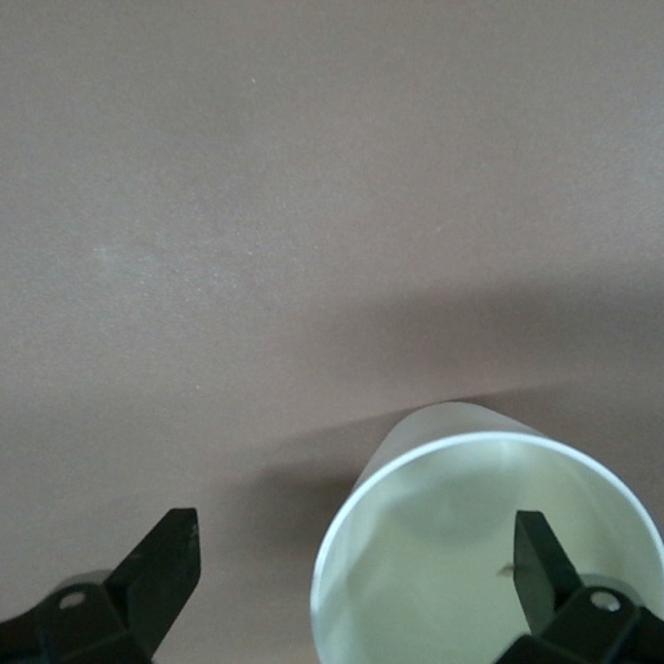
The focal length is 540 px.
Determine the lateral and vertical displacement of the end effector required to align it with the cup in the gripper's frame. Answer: 17 mm to the right / 20 mm down
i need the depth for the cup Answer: approx. 177 mm
